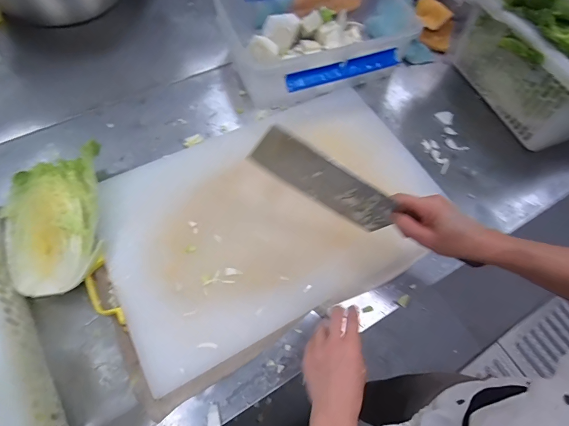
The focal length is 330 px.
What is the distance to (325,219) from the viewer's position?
538mm

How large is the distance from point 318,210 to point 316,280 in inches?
4.46

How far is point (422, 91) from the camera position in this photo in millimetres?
734

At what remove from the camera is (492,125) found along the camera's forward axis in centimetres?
69.3

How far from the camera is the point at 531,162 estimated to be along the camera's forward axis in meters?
0.663

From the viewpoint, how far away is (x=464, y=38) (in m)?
0.722

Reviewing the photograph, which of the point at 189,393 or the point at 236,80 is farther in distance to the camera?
the point at 236,80

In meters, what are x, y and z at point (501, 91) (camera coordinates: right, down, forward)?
(0.427, -0.240, 0.653)

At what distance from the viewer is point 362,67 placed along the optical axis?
2.093 ft

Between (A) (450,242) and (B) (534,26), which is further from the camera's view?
(B) (534,26)

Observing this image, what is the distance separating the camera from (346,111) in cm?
65.7

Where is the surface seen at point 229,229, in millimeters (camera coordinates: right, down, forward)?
(-88, 26, 527)

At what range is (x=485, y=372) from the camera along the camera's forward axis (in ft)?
4.007

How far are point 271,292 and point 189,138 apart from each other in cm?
32.9

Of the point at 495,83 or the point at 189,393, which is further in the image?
the point at 495,83

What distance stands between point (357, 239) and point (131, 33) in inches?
28.62

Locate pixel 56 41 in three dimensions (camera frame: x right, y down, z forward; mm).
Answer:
(-521, -392, 757)

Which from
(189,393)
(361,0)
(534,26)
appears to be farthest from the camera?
(361,0)

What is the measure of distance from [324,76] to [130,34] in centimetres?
50.5

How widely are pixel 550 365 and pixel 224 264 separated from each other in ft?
4.649

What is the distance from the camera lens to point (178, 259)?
0.500 meters

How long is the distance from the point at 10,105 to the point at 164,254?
463 mm

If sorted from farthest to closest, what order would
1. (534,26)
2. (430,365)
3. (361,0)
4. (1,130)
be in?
(430,365), (361,0), (1,130), (534,26)
